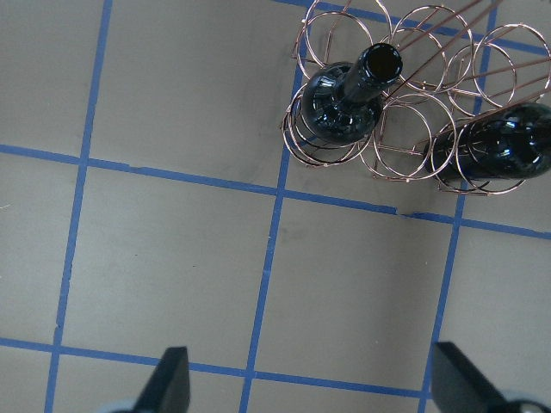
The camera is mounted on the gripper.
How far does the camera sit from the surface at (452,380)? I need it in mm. 127 millimeters
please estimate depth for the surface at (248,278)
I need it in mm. 512 millimeters
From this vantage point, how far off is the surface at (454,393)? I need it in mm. 126 millimeters
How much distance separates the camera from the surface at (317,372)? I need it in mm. 526 millimeters
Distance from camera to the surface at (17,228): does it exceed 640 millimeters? no
